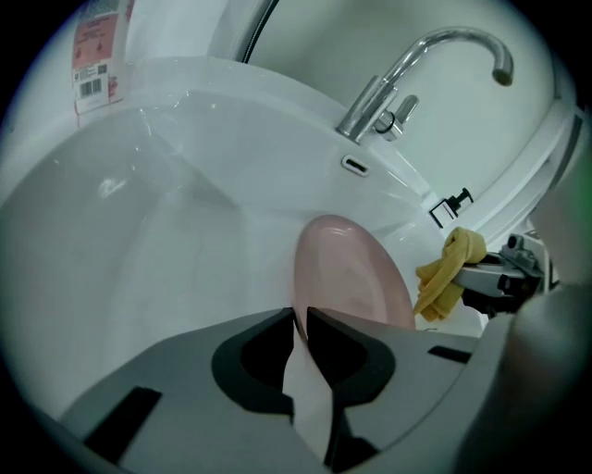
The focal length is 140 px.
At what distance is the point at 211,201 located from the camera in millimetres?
165

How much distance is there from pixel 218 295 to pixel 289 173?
169 millimetres

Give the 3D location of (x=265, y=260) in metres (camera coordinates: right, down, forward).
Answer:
(-0.042, 0.029, 0.178)

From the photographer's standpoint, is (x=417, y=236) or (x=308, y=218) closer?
(x=308, y=218)

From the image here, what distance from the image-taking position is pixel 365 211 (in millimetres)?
247

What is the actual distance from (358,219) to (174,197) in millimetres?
298

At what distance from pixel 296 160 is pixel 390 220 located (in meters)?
0.251

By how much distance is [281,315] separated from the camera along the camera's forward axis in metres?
0.093

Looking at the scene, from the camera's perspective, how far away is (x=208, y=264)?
14.2 centimetres

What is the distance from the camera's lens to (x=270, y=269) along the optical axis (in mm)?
175

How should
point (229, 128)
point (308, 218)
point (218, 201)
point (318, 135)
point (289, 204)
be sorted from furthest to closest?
point (308, 218) → point (289, 204) → point (218, 201) → point (318, 135) → point (229, 128)

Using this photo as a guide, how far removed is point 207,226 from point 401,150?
507 mm

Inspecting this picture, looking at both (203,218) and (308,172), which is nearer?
(203,218)

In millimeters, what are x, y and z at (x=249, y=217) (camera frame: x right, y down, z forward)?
(-68, -30, 188)

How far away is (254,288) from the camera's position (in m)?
0.157

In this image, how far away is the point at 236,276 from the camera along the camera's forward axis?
152 mm

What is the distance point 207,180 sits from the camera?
15.0 centimetres
